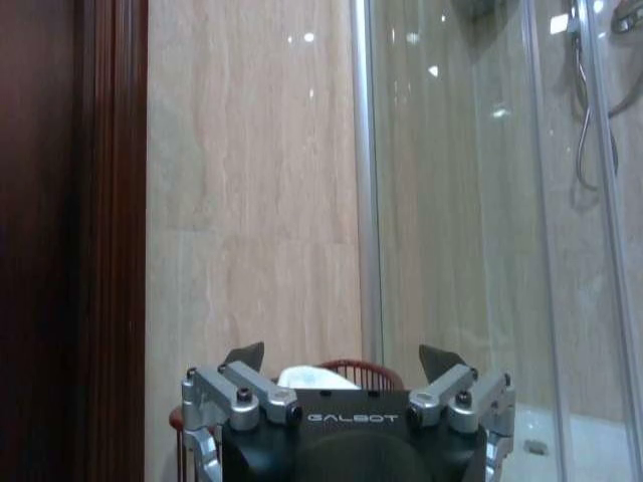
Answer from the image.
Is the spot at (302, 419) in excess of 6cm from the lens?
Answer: yep
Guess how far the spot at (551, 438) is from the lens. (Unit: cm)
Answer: 56.0cm
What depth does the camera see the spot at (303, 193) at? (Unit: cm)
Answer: 72.4cm
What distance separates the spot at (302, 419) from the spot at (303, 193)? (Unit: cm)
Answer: 61.2cm
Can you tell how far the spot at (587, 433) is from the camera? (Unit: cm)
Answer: 53.8cm
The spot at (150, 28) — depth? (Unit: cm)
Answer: 52.3cm
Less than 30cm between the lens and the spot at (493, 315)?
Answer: nope
